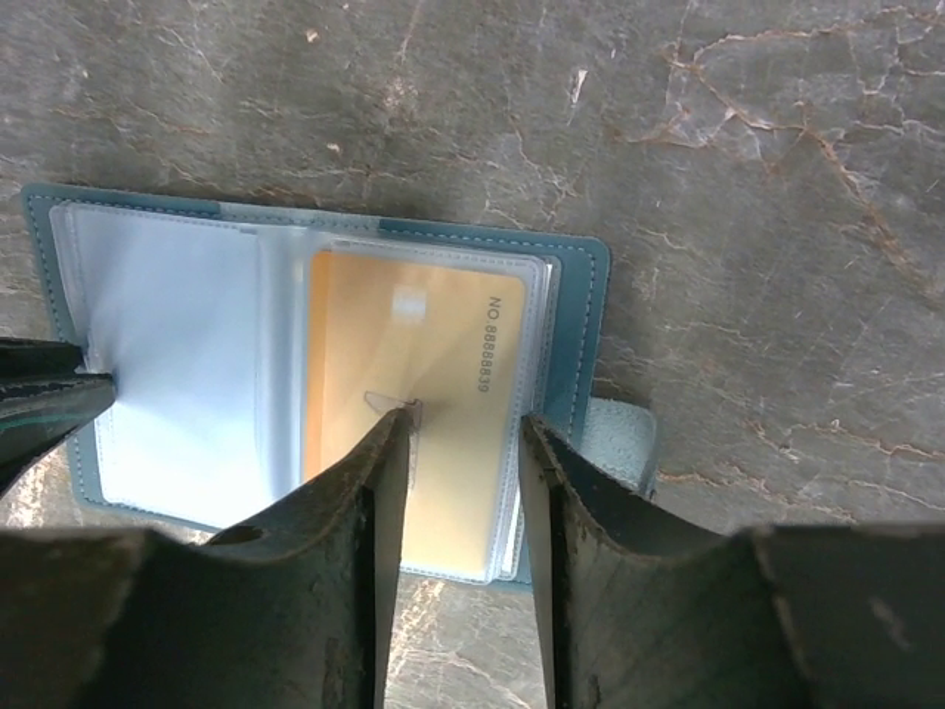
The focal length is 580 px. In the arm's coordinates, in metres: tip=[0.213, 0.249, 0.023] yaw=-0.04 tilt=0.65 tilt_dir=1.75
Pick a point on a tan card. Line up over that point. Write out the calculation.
Tan card: pixel (402, 333)
Going straight down, the gripper lands at: (465, 416)
Gap right in the image ~ -0.017 m
Gap up in the image ~ 0.022 m
Image right, in the arm's axes = (cos(yaw), sin(yaw)) = (cos(-0.04), sin(-0.04)) = (0.999, -0.040)
Image up, in the arm's axes = (-sin(yaw), cos(yaw)) = (0.040, 0.999)
Move = gap right * image right + gap up * image up = -0.017 * (0.999, -0.040) + 0.022 * (0.040, 0.999) = (-0.016, 0.023) m
Goal = tip + move = (0.213, 0.249) + (-0.016, 0.023) = (0.197, 0.272) m
Distance to move = sqrt((-0.016)**2 + 0.023**2) = 0.028 m
Lined up before the move (within 0.02 m)? 0.028 >= 0.02, so no
